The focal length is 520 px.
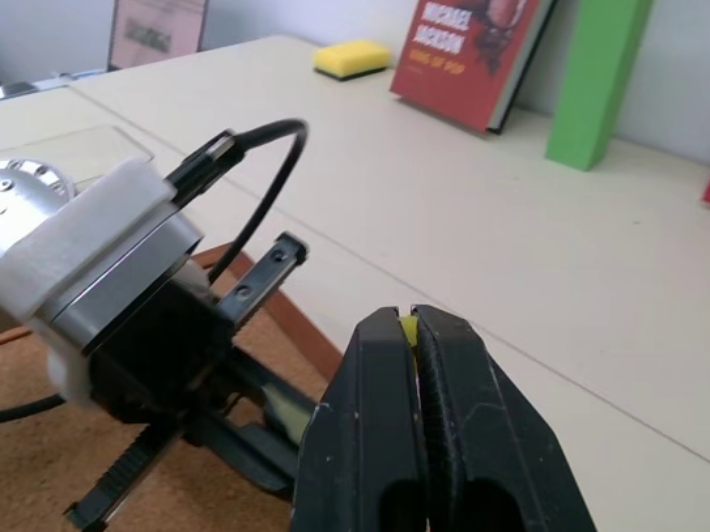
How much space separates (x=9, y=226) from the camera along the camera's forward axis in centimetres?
17.3

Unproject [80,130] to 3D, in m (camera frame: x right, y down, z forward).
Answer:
(-0.302, -0.150, 0.566)

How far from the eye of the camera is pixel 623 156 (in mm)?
565

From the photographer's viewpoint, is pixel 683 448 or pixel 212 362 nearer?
pixel 212 362

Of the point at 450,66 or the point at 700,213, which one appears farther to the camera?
the point at 450,66

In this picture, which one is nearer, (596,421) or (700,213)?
(596,421)

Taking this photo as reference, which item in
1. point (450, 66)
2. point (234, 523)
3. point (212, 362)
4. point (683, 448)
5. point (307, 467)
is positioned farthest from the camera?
point (450, 66)

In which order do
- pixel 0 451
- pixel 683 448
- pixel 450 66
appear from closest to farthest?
pixel 0 451 → pixel 683 448 → pixel 450 66

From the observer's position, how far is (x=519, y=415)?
6.7 cm

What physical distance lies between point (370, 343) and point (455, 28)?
618 millimetres

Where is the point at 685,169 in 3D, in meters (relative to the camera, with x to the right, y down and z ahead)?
(0.350, -0.102, 0.544)

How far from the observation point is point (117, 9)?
119.5cm

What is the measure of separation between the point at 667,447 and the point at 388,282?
0.194m

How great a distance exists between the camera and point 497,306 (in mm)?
357

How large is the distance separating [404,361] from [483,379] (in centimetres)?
1.1

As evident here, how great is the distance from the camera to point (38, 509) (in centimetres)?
22.1

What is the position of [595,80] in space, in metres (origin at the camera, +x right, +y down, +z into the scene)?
(0.229, -0.176, 0.490)

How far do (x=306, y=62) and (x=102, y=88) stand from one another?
11.55 inches

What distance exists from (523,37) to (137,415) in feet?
1.782

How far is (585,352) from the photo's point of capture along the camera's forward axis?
0.325 meters

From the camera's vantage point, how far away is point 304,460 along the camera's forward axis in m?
0.062

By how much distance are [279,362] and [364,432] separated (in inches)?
9.44

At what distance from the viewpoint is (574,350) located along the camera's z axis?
32.6cm
